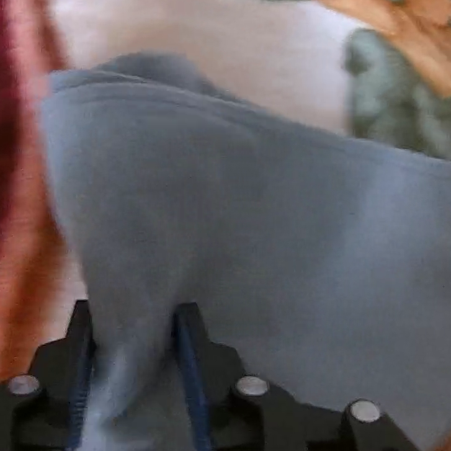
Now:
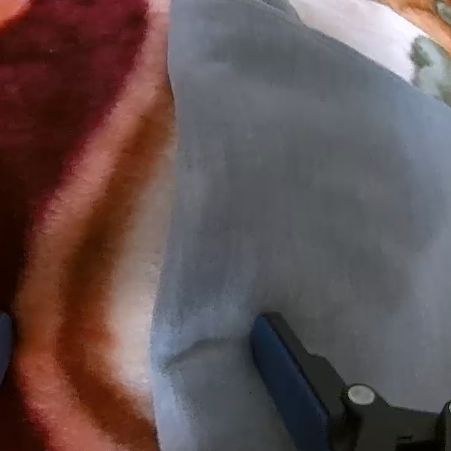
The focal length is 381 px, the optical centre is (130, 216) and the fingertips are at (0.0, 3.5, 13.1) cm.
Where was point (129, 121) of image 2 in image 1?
[11, 282]
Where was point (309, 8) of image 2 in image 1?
[218, 41]
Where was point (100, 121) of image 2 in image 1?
out of view
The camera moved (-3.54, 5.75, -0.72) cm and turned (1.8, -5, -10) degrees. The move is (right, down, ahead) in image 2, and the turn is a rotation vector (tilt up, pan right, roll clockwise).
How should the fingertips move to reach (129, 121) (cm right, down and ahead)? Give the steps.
Same point in image 1: (11, 282)
Lens distortion: small
With the camera's turn undone = (11, 282) rotated by (-1.8, 5, 10) degrees = (36, 274)
Shift in y = 274 - 121 = 153 px
Pixels from centre = 274 - 216 = 58 px
Depth = (focal length * move down - pixels from centre * move ahead) / shift = (381 * 5.75 - 58 * (-0.72)) / 153 = (2190.75 - (-41.76)) / 153 = 2232.51 / 153 = 14.6 cm
Right of the camera = (x - centre x) * depth / focal length = (129 - 130) * 14.6 / 381 = 0.0 cm
Down from the camera = (y - centre y) * depth / focal length = (121 - 216) * 14.6 / 381 = -3.6 cm
From the fingertips = (right, down, depth) - fingertips = (0.0, -3.6, 14.6) - (0.0, 3.5, 13.1) = (0.0, -7.1, 1.5) cm
If I closed now, would that point be between the fingertips? no
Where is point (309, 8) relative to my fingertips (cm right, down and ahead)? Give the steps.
Same point in image 1: (218, 41)
Lens distortion: too large to triangulate
Depth ~ 21.7 cm
Right of the camera ~ 12.5 cm
Down from the camera ~ -14.6 cm
From the fingertips = (right, down, depth) - fingertips = (12.5, -14.6, 21.7) - (0.0, 3.5, 13.1) = (12.5, -18.1, 8.6) cm
If I closed now, would that point be between the fingertips? no
